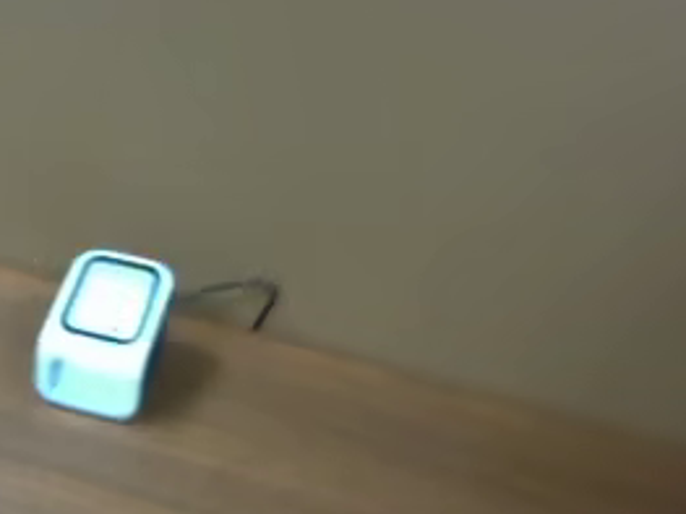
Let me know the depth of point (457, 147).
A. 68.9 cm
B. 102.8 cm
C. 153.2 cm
A. 68.9 cm
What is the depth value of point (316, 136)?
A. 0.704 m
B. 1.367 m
A. 0.704 m
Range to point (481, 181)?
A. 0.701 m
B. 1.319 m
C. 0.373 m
A. 0.701 m
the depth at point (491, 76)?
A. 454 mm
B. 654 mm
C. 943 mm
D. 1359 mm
B. 654 mm
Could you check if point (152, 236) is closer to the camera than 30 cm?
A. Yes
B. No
B. No
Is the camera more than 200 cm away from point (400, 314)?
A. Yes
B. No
B. No
